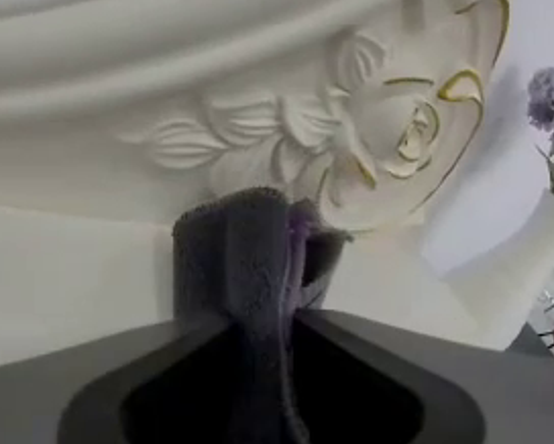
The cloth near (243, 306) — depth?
That's 111 mm.
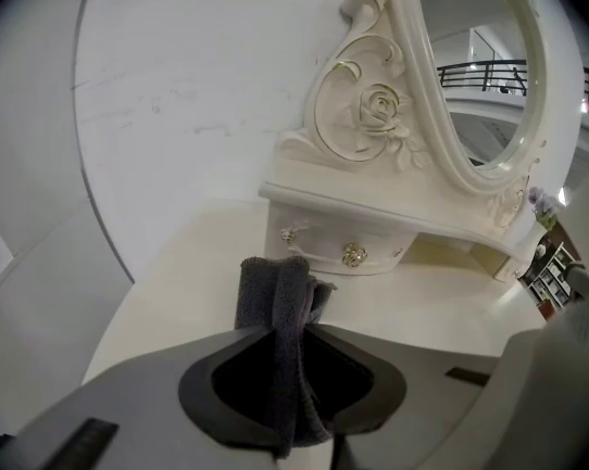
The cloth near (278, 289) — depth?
That's 111 mm.
